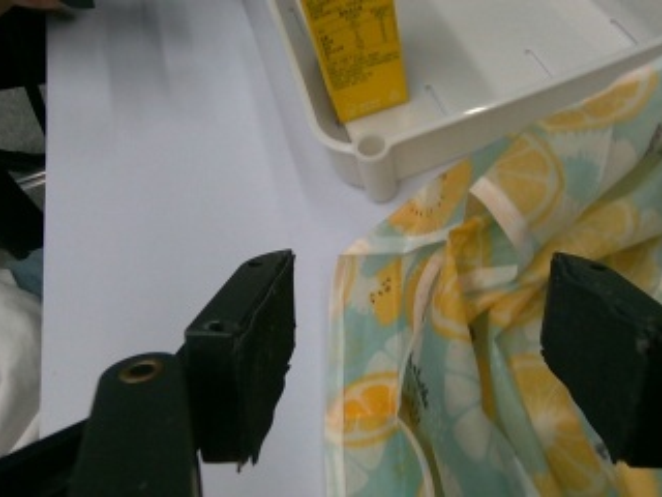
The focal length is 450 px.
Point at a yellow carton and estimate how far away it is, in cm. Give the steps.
Location: (352, 25)
Opposite edges: (320, 62), (399, 39)
Span in the image = √((399 - 320)² + (62 - 39)²) = 82 px
Physical span ≈ 4.1 cm
Distance from the camera = focal length × physical span / span in the image = 450 × 4.1 / 82 = 22.5 cm
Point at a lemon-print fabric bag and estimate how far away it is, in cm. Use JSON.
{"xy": [454, 419], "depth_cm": 12.8}
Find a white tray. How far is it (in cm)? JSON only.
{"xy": [505, 56], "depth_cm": 26.5}
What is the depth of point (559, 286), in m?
0.090
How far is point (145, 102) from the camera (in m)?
0.297
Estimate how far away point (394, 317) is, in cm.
19.6
